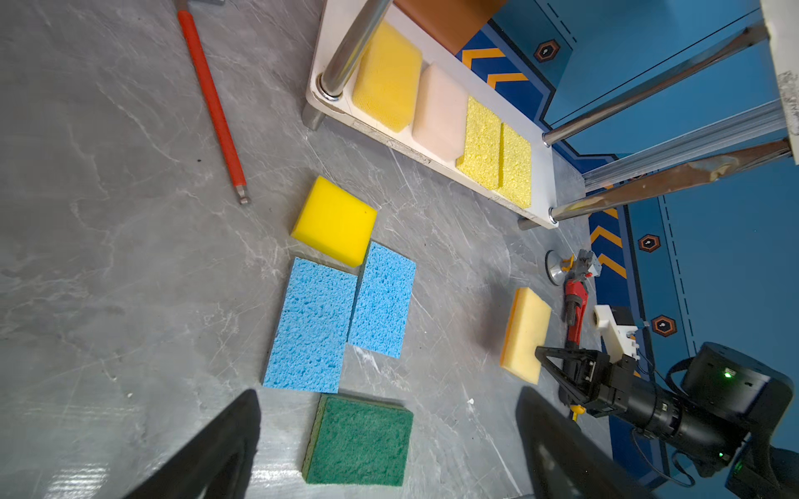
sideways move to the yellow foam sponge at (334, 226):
Left: 59 mm.
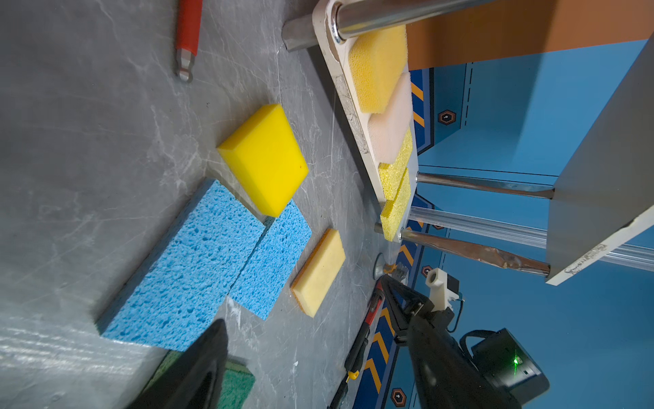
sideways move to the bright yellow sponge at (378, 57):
Right: 65 mm.
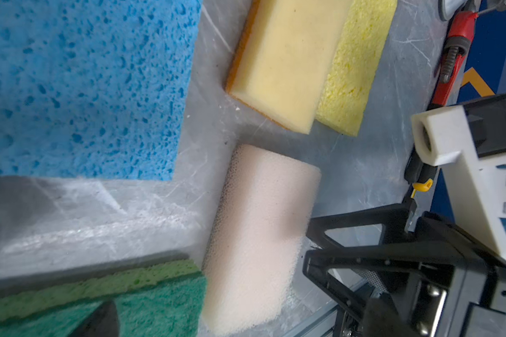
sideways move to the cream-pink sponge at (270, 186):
Right: 20 mm.
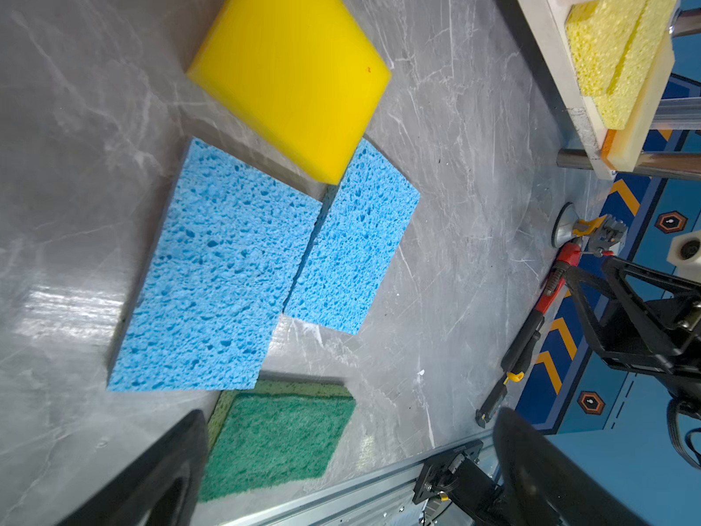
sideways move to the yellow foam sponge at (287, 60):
Left: 27 mm.
